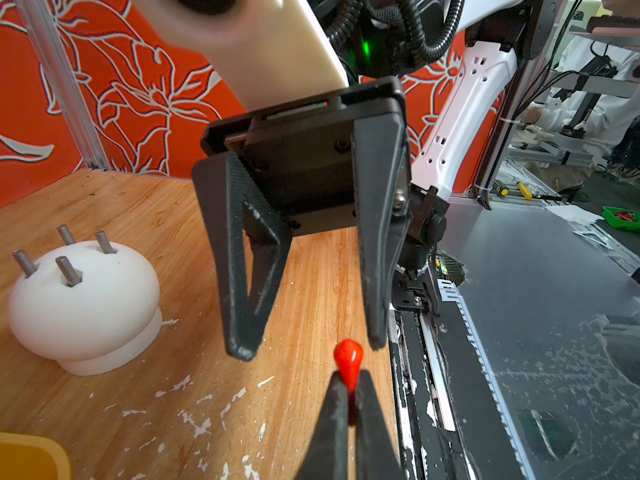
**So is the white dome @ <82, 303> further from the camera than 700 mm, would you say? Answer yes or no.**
no

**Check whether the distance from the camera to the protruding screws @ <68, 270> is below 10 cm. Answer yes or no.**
no

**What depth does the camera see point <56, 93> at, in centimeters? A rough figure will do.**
Roughly 69 cm from the viewpoint.

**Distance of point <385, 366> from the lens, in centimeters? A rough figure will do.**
33 cm, roughly.

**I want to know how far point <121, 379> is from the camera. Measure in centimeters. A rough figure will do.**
Around 33 cm.

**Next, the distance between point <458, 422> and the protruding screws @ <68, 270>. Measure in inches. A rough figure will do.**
16 in or so.

